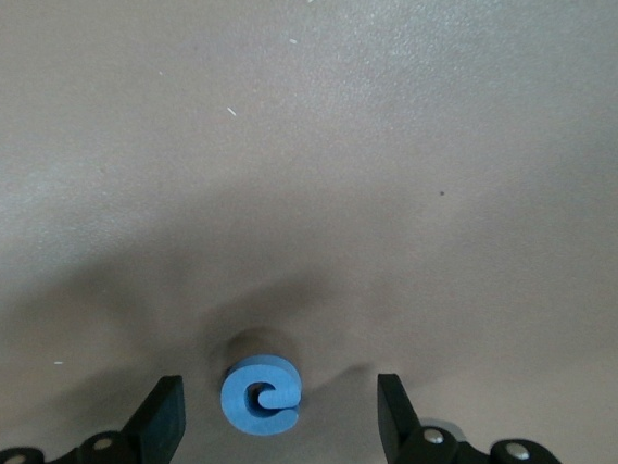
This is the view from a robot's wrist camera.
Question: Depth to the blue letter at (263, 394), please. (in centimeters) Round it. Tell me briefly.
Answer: Relative to the camera, the blue letter at (263, 394) sits at a depth of 16 centimeters.

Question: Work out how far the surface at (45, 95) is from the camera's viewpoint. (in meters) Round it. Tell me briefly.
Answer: The surface at (45, 95) appears at a camera distance of 0.15 meters.

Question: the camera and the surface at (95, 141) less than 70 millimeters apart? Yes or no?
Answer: No.

